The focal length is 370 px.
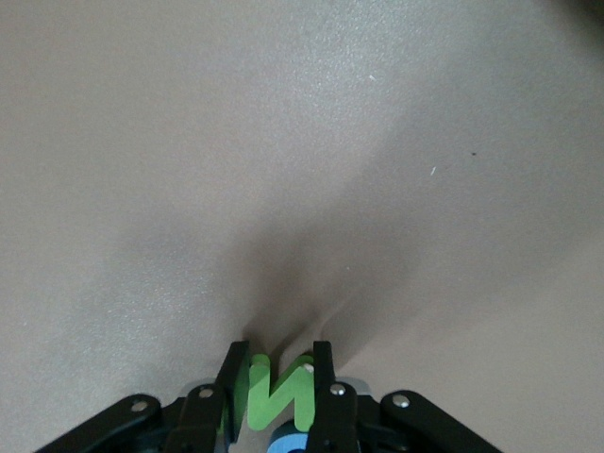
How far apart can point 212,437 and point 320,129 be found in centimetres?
11.3

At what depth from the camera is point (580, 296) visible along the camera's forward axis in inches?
6.27

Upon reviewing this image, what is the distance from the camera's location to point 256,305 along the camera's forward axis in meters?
0.160

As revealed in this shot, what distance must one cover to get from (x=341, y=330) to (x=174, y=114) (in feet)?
0.379

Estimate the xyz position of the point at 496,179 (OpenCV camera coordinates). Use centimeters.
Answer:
(8.1, -2.0, 15.2)

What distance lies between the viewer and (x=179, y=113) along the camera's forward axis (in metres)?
0.148

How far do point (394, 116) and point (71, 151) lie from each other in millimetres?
134

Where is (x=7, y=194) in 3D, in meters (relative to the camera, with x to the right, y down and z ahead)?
(-0.125, -0.014, 0.153)

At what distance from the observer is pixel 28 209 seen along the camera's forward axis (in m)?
0.154

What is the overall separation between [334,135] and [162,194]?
76 mm

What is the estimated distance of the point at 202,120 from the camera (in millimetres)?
148

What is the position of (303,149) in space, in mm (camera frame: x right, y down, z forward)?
(0, -32, 150)

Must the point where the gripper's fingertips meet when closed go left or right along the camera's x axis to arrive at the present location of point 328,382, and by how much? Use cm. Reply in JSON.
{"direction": "right", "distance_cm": 1.9}

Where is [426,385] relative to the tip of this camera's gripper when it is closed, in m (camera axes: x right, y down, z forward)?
(0.066, 0.012, 0.001)

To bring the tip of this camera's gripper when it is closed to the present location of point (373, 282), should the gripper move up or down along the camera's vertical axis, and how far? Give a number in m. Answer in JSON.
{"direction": "up", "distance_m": 0.036}

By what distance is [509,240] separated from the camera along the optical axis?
15.6cm

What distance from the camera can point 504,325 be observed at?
0.161 m

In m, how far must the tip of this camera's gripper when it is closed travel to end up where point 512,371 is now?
0.106

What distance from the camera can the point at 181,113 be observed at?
0.148 meters

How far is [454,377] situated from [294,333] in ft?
0.248

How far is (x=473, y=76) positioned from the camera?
0.146 m

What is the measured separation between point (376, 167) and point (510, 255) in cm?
7.0
